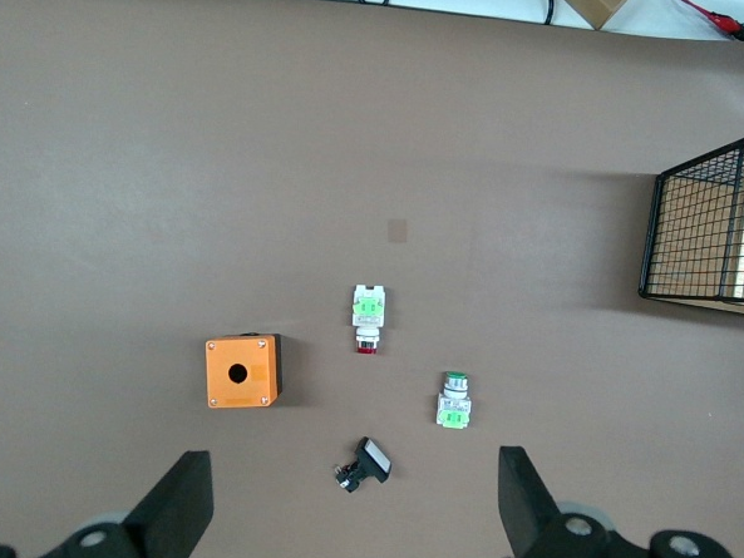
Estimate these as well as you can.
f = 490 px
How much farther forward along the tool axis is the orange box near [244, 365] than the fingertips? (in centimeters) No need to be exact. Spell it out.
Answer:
thirty-eight centimetres
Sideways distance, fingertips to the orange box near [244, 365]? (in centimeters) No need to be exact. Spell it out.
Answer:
left fifteen centimetres
